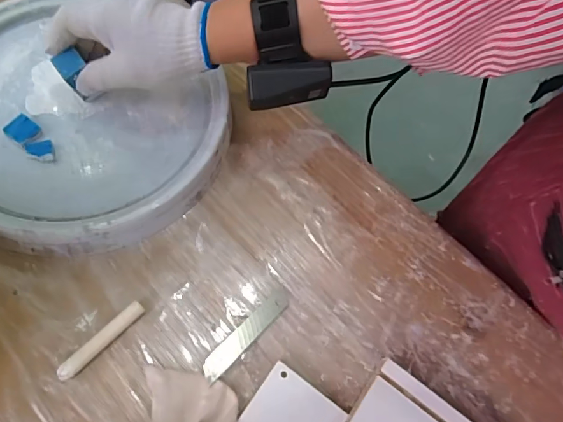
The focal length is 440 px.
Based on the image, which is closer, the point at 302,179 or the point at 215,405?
the point at 215,405

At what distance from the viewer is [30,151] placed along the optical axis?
38.4 cm

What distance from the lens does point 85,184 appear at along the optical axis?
383 mm

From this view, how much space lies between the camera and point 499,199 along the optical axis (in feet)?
1.517

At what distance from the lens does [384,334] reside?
399 millimetres

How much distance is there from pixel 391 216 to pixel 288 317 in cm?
14.7

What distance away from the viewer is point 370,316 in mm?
404

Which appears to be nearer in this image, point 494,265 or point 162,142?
point 162,142

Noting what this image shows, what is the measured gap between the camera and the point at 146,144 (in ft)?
1.354

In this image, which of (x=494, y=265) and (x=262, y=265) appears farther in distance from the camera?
(x=494, y=265)

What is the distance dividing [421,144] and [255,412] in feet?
4.102

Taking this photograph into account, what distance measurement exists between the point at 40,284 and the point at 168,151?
6.48 inches

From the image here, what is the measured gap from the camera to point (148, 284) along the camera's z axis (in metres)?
0.378

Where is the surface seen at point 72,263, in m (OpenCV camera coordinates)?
(-0.184, 0.047, 0.368)

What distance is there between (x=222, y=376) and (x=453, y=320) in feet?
0.702

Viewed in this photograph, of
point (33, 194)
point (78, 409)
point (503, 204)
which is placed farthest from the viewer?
point (503, 204)

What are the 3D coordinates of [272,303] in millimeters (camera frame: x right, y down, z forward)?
(-9, 83, 391)

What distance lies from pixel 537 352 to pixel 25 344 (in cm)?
44.0

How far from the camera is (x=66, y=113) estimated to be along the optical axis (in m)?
0.410

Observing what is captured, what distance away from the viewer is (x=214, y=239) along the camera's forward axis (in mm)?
412

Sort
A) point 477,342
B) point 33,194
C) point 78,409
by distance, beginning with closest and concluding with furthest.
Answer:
point 78,409, point 33,194, point 477,342

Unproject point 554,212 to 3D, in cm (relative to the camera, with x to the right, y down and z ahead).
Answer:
(22.3, 0.1, 38.7)

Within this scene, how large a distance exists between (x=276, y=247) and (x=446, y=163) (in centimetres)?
116.5
